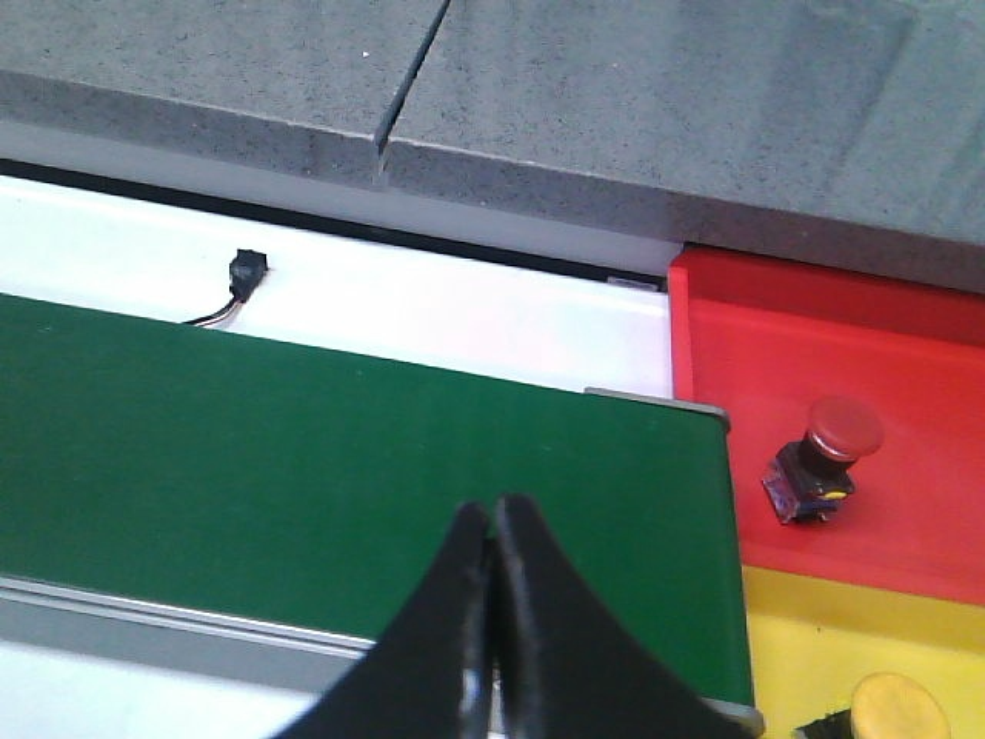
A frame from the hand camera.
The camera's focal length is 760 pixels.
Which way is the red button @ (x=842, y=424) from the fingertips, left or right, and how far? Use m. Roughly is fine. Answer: Around 0.18 m to the right.
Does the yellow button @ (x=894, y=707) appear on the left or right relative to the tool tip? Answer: My answer: right.
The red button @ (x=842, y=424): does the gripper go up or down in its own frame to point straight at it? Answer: In the gripper's own frame, pointing straight at the red button @ (x=842, y=424) requires the gripper to move down.
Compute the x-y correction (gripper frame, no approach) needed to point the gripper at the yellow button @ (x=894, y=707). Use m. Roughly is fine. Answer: You'd move 0.15 m to the right and 0.16 m down.
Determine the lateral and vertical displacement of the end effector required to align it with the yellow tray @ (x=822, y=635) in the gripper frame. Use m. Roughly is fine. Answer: The alignment correction needed for the yellow tray @ (x=822, y=635) in the gripper's frame is 0.17 m to the right and 0.21 m down.
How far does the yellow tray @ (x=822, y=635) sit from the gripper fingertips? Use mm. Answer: The yellow tray @ (x=822, y=635) is 348 mm away.
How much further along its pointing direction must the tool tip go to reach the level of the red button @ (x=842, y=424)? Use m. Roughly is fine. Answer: 0.26 m along the approach axis.
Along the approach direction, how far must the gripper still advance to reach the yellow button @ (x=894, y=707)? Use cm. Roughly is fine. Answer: Something like 13 cm.
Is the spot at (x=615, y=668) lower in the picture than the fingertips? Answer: Yes.
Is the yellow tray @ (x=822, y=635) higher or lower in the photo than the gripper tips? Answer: The yellow tray @ (x=822, y=635) is lower in the photo.
